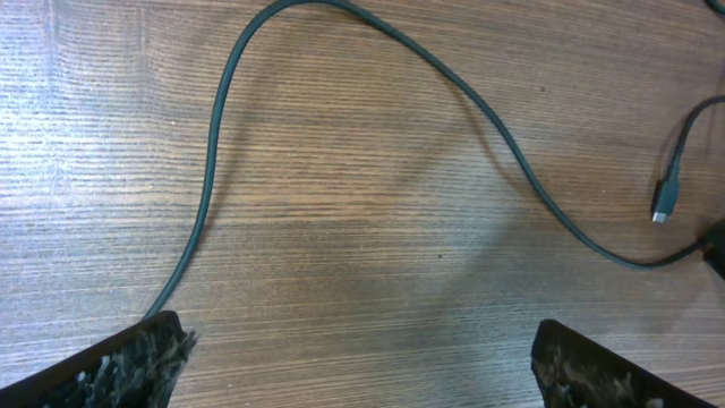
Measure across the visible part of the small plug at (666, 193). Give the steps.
Actual span ≈ 3.7 cm
Endpoints: (659, 222), (672, 171)
Apparent span = √((672 - 659)² + (222 - 171)²) = 53 px
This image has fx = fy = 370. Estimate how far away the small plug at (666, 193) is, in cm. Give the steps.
Depth = focal length · actual span / apparent span = 370 · 3.7 / 53 = 25.8 cm
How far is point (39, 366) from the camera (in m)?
0.17
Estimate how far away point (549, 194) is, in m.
0.24
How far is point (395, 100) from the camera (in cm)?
20.6
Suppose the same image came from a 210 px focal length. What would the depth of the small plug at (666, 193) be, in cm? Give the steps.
Depth = focal length · actual span / apparent span = 210 · 3.7 / 53 = 14.7 cm
